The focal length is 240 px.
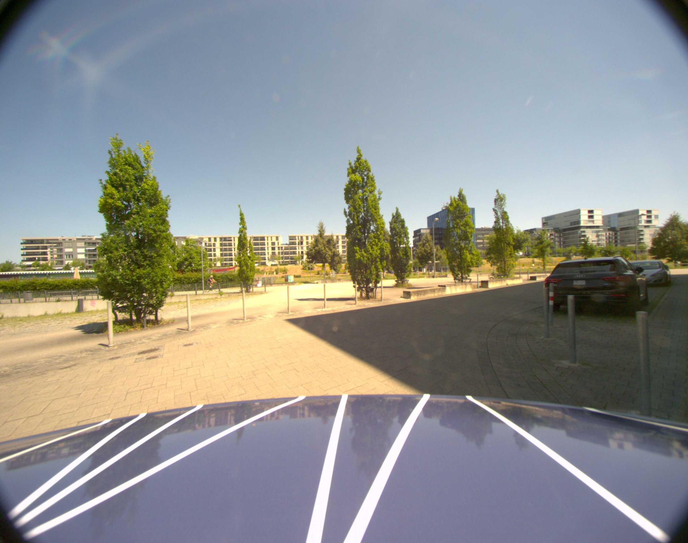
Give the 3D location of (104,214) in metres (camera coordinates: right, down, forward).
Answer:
(-6.47, -1.59, 6.48)

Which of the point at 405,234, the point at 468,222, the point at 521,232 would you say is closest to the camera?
the point at 468,222

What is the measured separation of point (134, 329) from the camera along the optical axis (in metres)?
6.93

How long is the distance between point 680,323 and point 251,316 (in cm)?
1184

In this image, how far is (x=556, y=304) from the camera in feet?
18.0

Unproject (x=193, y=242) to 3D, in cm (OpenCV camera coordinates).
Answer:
(-2147, -445, 3420)

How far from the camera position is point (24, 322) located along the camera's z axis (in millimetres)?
14683

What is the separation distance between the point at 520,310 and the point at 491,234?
104 ft

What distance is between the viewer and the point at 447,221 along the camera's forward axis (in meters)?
17.7

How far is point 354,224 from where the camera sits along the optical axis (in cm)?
1157

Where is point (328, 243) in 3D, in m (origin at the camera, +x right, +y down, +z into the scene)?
(-2.23, -4.06, 32.00)

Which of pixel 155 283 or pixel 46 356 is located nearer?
pixel 46 356

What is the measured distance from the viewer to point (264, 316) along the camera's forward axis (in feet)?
28.9

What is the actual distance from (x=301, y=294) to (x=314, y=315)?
379 inches

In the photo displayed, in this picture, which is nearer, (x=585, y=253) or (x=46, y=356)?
(x=46, y=356)

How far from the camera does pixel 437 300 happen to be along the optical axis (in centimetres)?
1226

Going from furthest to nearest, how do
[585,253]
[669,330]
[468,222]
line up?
[585,253]
[468,222]
[669,330]

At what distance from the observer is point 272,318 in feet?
27.8

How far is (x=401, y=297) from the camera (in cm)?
1382

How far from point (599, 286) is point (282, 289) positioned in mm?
22402

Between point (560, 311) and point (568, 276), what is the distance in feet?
3.47

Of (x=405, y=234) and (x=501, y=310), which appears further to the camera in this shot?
(x=405, y=234)

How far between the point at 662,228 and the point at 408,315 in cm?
5883
